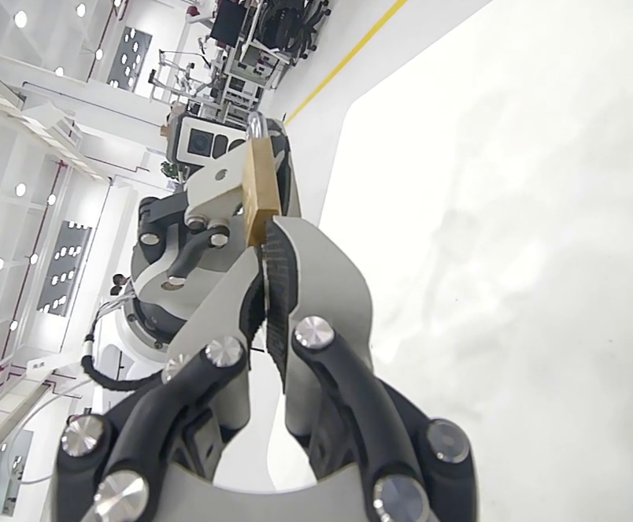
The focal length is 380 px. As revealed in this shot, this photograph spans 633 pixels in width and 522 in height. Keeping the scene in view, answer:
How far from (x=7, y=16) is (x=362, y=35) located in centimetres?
453.7

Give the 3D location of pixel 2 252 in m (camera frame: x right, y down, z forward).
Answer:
(-4.804, -0.117, 5.013)

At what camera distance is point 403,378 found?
35.6 centimetres

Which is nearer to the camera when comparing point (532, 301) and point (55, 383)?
point (532, 301)

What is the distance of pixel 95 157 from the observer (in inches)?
232.88

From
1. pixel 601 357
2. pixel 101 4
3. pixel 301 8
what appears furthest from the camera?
pixel 101 4

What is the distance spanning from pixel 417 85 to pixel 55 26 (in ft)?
22.422

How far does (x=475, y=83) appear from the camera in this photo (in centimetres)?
35.8

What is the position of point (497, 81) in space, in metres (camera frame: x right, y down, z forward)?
(0.151, -0.149, 0.332)

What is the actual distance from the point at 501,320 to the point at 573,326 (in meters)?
0.049

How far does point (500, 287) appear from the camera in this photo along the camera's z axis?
28.3 centimetres

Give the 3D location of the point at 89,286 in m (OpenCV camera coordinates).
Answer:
(-4.018, 0.469, 6.196)

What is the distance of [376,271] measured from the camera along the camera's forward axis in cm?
44.0

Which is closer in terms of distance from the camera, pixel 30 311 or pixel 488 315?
pixel 488 315

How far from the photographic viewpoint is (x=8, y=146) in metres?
4.619

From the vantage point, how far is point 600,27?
10.00 inches

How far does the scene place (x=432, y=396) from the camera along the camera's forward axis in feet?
1.043

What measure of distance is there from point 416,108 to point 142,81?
7.071 meters

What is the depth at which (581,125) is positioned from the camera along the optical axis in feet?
0.835

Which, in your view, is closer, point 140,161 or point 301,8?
point 301,8

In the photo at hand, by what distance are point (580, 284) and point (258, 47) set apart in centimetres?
494.7

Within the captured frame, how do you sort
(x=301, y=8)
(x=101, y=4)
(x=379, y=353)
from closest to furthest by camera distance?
1. (x=379, y=353)
2. (x=301, y=8)
3. (x=101, y=4)

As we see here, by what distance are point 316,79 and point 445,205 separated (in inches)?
145.01
